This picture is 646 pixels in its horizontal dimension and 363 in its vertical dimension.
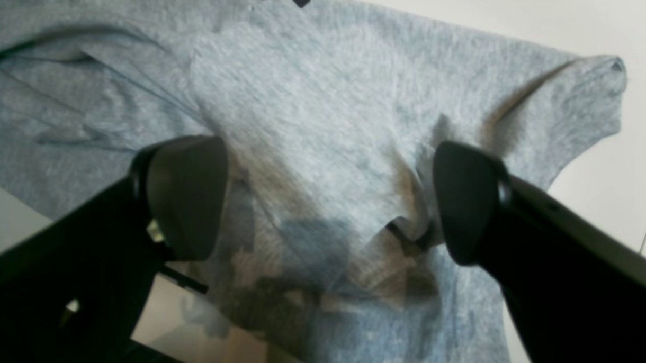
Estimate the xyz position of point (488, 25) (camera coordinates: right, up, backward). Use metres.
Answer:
(0.097, 0.092, -0.167)

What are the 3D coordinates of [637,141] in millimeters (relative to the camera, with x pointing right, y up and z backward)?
(177, 22, -157)

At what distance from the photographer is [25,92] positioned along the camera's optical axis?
0.702 ft

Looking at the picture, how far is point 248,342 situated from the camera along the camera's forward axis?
19.6cm

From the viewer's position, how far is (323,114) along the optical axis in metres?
0.178

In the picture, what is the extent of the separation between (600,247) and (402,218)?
0.092 meters

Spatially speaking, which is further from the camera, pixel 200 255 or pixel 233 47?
pixel 233 47

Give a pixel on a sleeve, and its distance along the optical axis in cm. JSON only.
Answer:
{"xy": [597, 87], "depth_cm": 15.3}

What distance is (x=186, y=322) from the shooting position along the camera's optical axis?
0.203 metres

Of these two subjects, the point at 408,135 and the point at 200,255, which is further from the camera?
the point at 408,135

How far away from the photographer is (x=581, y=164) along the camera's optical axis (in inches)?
6.36

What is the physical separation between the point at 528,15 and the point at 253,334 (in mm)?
259

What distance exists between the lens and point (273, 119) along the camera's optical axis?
17.6 cm

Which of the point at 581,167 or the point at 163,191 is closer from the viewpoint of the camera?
the point at 163,191

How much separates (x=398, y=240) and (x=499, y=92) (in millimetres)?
107

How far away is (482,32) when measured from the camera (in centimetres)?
16.8

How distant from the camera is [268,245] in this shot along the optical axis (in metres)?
0.183

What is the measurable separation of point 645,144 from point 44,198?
0.393 metres
